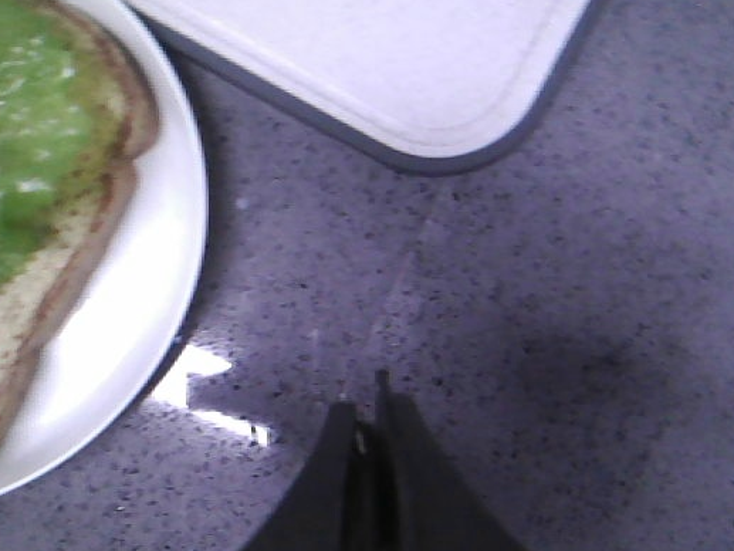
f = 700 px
Prompt: Is pixel (80, 381) in excess of 20 inches from the lens? Return a boolean.
Response: False

Prompt: In three-dimensional space, how far apart are pixel (481, 496) and pixel (158, 315)? Report lengths in inches. Leave out the unit.
Response: 5.0

Prompt: how far is pixel (396, 252) from pixel (80, 381) in real life
Report lengths in inches. Leave out the unit.
Response: 4.5

Prompt: Pixel (396, 252) is less than 6 inches from camera, true? Return a boolean.
Response: False

Prompt: depth from camera for pixel (158, 315)
Report lengths in inches. Leave out the unit.
Response: 9.0

